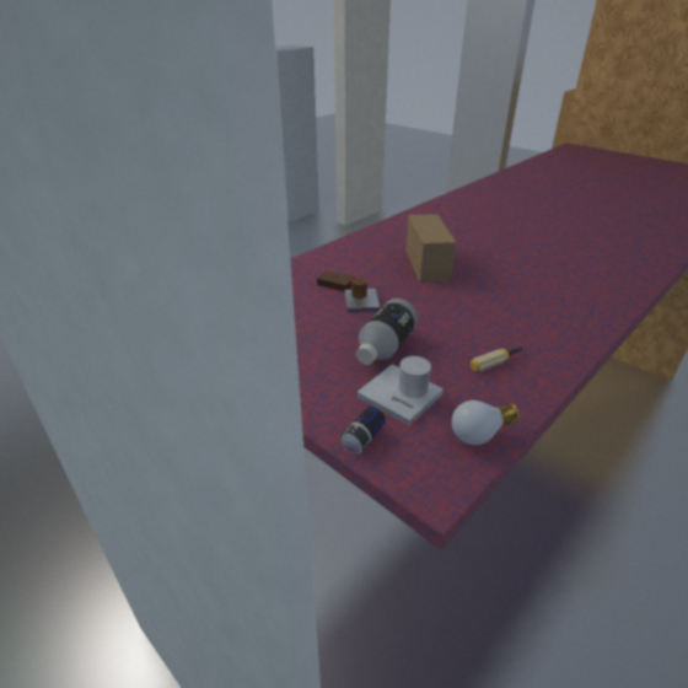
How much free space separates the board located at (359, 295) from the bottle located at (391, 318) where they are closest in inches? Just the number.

2.0

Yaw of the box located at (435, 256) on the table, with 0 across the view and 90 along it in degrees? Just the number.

85

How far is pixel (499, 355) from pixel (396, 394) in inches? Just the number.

7.4

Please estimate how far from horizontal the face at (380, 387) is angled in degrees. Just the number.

0

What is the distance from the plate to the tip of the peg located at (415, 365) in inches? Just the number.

1.7

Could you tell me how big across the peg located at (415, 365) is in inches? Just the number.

1.7

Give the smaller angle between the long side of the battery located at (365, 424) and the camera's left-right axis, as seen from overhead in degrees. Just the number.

56

